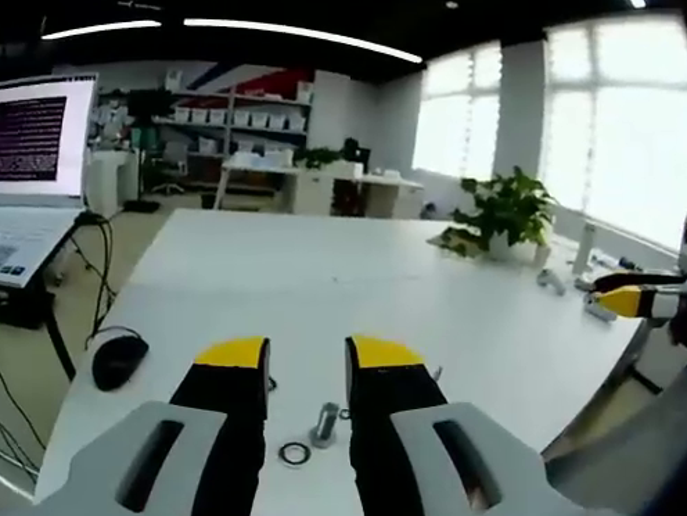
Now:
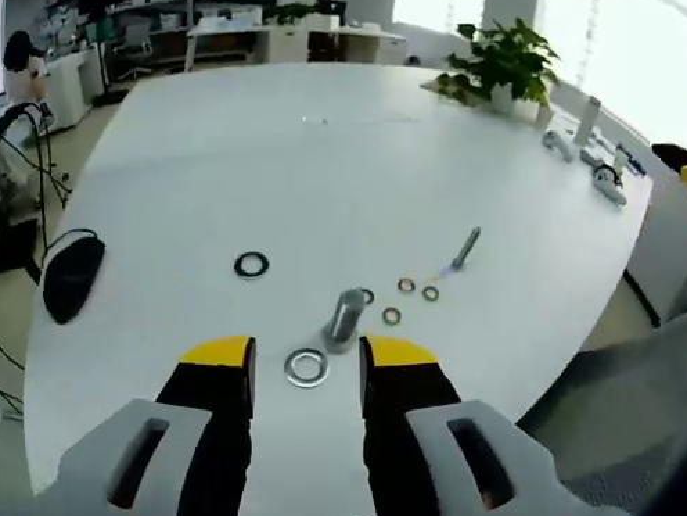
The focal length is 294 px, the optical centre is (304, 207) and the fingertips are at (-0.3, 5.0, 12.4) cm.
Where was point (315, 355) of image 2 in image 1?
[302, 448]
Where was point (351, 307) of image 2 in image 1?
[330, 414]
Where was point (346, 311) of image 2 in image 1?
[327, 417]
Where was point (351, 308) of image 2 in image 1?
[330, 414]
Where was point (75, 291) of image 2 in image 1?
[119, 373]
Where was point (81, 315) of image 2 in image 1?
[120, 390]
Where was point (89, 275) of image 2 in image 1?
[132, 364]
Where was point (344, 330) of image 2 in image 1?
[325, 431]
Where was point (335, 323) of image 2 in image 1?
[319, 426]
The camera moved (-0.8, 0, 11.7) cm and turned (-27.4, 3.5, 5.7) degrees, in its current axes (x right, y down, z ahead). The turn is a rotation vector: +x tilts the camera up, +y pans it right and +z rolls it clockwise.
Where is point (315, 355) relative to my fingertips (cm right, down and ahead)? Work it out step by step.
In image 1: (302, 448)
Lens distortion: too large to triangulate
Estimated depth ≈ 22.5 cm
Right of the camera ≈ 0.9 cm
Down from the camera ≈ 12.4 cm
From the fingertips = (right, down, depth) − fingertips = (0.9, 12.4, 22.5) − (-0.3, 5.0, 12.4) = (1.2, 7.4, 10.1) cm
Between the fingers? no
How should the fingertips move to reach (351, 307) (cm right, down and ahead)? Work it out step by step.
In image 1: (330, 414)
Lens distortion: too large to triangulate
Estimated depth ≈ 19.4 cm
Right of the camera ≈ 3.2 cm
Down from the camera ≈ 6.9 cm
From the fingertips = (right, down, depth) − fingertips = (3.2, 6.9, 19.4) − (-0.3, 5.0, 12.4) = (3.5, 1.9, 7.0) cm
Between the fingers? no
